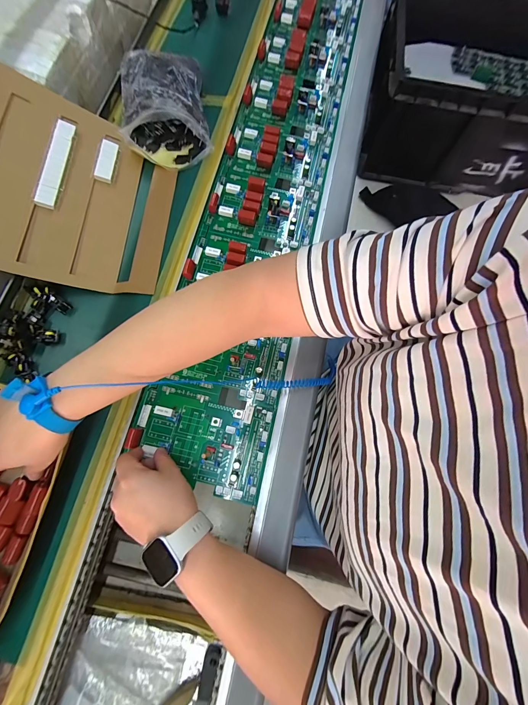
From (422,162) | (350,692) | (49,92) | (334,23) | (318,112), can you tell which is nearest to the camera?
(350,692)

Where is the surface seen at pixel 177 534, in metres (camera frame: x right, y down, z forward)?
(-0.077, 0.161, 0.260)

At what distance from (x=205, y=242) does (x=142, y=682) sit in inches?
23.18

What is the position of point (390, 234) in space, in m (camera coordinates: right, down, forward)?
(0.099, -0.093, 0.231)

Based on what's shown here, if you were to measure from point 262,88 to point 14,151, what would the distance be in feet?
1.36

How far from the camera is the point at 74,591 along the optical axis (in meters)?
0.33

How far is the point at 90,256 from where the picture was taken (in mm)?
415

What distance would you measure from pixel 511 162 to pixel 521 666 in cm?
91.9

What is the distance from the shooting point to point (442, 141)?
2.160 ft

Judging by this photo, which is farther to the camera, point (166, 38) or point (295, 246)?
point (166, 38)

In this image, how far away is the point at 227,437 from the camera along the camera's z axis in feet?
1.24

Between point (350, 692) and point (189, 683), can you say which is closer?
point (350, 692)

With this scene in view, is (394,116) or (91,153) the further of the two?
(394,116)

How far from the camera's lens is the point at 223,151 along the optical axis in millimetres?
484

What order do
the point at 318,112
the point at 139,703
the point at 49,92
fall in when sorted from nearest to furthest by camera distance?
the point at 139,703 → the point at 49,92 → the point at 318,112

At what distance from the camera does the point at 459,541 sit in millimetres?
186

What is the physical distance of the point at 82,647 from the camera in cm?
36.6

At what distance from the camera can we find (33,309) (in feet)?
1.29

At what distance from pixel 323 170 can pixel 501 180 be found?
1.820ft

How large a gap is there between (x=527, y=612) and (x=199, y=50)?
0.89 m

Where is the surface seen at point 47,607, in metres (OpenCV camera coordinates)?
(-0.229, 0.270, 0.310)

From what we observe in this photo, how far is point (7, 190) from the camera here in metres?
0.43

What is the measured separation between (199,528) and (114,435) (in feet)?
0.54
